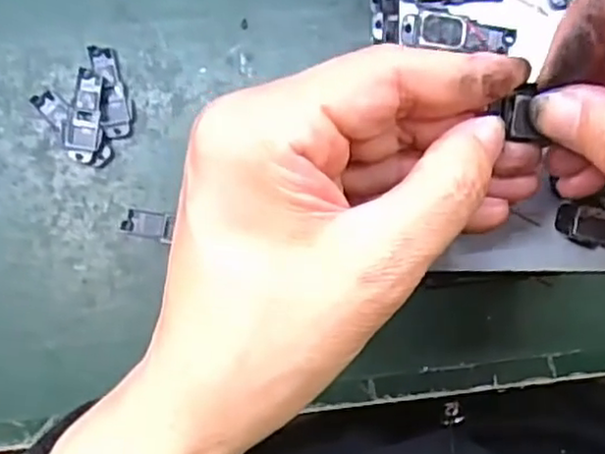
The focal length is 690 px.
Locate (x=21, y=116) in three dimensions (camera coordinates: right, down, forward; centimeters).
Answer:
(-12.0, -4.7, 33.8)

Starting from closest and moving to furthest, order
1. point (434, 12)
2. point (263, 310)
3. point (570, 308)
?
point (263, 310) → point (434, 12) → point (570, 308)

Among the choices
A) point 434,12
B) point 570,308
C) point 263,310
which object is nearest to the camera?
point 263,310

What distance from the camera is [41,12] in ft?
1.115

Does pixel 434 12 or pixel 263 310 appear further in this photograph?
pixel 434 12

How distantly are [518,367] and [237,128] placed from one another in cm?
19.8

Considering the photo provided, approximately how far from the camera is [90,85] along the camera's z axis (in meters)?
0.332

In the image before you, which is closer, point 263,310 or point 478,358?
point 263,310

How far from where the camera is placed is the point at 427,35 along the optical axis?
0.244 metres

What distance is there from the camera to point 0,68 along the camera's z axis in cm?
34.0

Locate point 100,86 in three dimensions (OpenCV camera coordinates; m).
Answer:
(-0.085, -0.061, 0.332)

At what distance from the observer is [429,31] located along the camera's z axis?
24.4 cm

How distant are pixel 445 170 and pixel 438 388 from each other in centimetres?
16.0

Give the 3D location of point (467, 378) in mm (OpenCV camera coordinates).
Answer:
(78, 71, 309)

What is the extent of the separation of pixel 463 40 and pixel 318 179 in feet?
0.333

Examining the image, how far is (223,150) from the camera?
6.78 inches

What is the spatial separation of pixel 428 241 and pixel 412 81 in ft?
0.138

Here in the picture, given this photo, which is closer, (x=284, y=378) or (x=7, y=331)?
(x=284, y=378)

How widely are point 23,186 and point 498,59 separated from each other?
229 millimetres

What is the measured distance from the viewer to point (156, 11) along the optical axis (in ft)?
1.105

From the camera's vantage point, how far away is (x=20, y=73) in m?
0.338

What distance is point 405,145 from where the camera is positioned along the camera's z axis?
0.202 meters

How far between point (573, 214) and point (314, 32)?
15.4 cm
